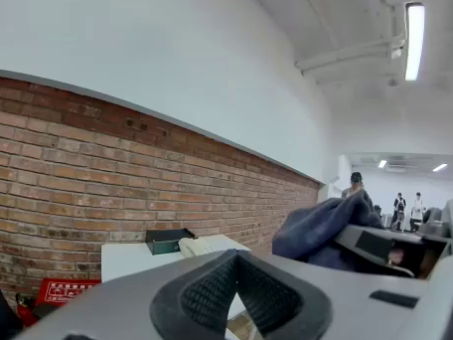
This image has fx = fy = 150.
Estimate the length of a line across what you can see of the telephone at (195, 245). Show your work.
Real span ≈ 14.4 cm
Edge pixels: (179, 249), (207, 243)
Span in pixels = √((207 - 179)² + (249 - 243)²) = 29 px
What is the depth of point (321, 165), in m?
2.447
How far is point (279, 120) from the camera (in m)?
1.368
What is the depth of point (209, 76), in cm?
79.5
